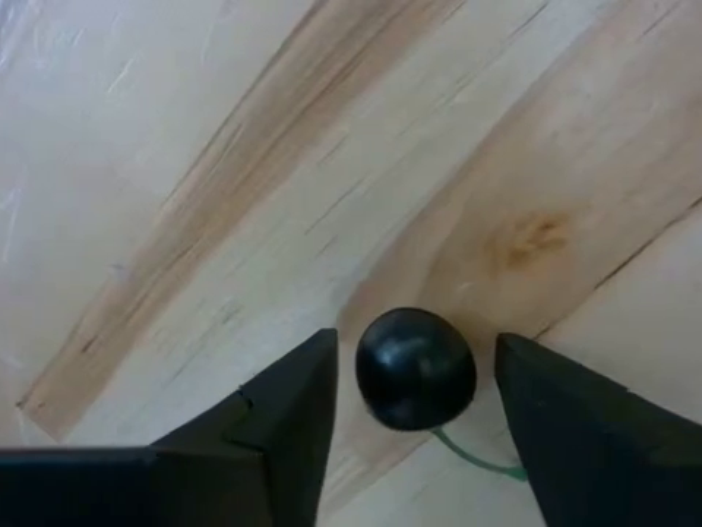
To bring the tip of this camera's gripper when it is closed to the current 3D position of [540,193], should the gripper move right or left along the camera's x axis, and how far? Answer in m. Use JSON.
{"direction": "right", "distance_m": 0.024}

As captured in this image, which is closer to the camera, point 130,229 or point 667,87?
point 667,87

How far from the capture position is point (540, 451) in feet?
0.270

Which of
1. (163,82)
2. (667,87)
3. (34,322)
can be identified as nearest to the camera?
(667,87)

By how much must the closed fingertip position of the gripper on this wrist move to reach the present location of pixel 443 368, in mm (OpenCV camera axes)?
(3, 1, -12)

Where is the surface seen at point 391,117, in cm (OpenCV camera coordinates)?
(0.9, -3.1, 10.1)

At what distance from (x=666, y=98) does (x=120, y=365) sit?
0.480 ft

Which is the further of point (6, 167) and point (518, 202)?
point (6, 167)

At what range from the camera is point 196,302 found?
0.124m

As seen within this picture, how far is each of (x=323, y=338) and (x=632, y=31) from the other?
8.5 centimetres

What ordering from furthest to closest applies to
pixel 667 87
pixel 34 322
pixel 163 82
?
pixel 34 322
pixel 163 82
pixel 667 87

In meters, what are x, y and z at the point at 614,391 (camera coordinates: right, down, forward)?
(0.042, 0.020, 0.072)

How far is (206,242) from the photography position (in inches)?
4.65

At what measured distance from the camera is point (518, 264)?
4.04 inches

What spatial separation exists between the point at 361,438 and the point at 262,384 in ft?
0.185

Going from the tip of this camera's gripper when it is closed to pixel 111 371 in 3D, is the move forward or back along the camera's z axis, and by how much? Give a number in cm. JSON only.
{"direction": "forward", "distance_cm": 2.7}

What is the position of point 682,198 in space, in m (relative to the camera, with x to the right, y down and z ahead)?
(0.067, -0.013, 0.092)

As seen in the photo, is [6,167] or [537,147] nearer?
[537,147]

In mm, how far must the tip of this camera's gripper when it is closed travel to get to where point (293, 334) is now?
32

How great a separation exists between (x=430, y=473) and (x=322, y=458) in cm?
4.6

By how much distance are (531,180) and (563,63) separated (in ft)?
0.076

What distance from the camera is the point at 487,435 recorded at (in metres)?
0.115

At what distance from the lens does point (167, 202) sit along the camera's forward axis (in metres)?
0.118

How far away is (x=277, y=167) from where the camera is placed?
10.9 centimetres

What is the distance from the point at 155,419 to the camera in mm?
137

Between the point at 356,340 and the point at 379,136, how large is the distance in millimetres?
49

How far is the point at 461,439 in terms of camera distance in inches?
4.62
